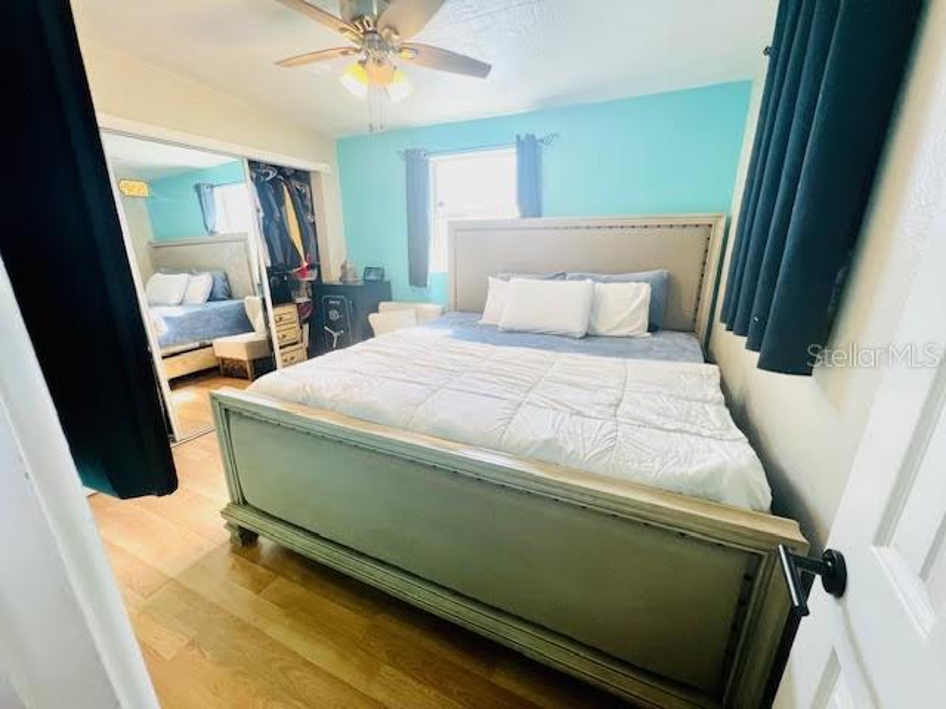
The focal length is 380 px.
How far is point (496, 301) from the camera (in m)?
2.662
